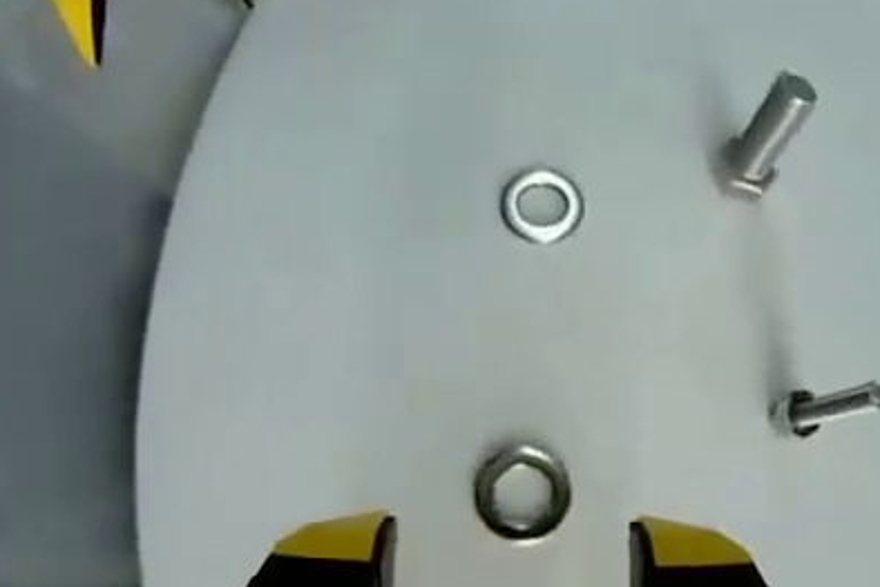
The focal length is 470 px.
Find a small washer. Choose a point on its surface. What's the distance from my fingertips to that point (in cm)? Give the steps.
Where the fingertips would meet: at (507, 534), depth: about 12.5 cm
Small washer: at (537, 179), depth: about 20.5 cm
Forward = object depth - fingertip depth = 20.5 - 12.5 = 8.0 cm
Right of the fingertips: about 1.5 cm
Down from the fingertips: about -12.4 cm
Total distance = sqrt(forward^2 + right^2 + down^2) = sqrt(8.0^2 + 1.5^2 + (-12.4)^2) = 14.8 cm
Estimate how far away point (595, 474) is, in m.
0.168
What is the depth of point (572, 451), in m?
0.171
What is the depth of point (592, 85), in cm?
22.3
